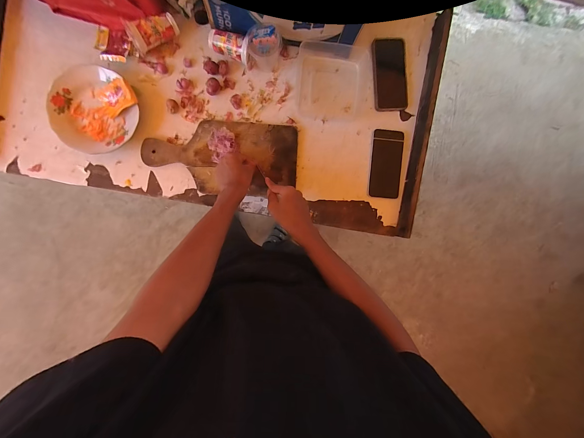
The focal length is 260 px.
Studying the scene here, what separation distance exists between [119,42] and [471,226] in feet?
5.50

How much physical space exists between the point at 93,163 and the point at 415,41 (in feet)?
2.66

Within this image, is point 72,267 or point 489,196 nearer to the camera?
point 72,267

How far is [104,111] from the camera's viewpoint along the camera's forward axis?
569 mm

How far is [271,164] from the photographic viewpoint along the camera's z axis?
59.6 cm

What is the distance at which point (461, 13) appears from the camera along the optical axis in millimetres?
1414

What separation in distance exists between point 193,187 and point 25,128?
0.39m

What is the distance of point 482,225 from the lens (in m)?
1.45

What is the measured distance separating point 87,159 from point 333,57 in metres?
0.62

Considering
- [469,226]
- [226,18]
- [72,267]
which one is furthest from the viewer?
[469,226]

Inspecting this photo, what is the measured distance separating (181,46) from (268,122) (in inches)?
10.21

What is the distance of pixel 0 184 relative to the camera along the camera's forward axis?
1.31 m

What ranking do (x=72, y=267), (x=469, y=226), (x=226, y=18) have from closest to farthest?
(x=226, y=18)
(x=72, y=267)
(x=469, y=226)

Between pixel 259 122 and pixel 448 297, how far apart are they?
150.4 centimetres

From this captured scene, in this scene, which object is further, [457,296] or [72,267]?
[457,296]

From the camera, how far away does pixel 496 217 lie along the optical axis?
152.2 centimetres

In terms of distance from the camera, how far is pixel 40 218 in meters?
1.36

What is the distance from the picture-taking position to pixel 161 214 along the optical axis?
133.1cm

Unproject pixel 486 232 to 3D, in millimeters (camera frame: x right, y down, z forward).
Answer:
(1089, 78, 1432)

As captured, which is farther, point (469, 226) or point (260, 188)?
point (469, 226)

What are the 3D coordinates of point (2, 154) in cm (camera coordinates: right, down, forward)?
(-64.6, -14.5, 57.1)

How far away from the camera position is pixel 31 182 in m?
1.32

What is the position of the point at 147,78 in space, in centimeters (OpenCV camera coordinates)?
(-32.9, -31.9, 58.0)
